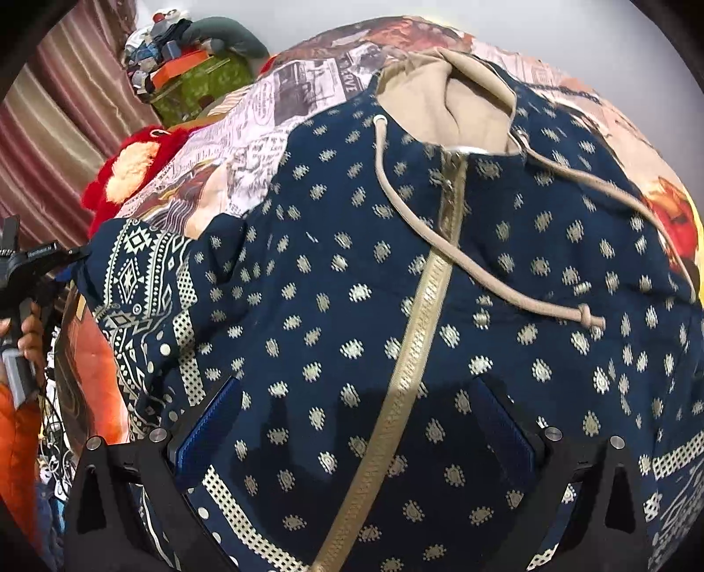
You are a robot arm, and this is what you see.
Question: Which one is more distant from the lens: point (399, 83) or point (536, 436)?
Answer: Point (399, 83).

Question: Which one is more distant from the lens: point (566, 219) or point (350, 130)?
Answer: Point (350, 130).

Question: the camera and point (379, 425) less than 3 inches apart?
Answer: No.

Question: What's the 3D distance point (399, 83) to point (536, 436), in inches?
Answer: 10.8 inches.

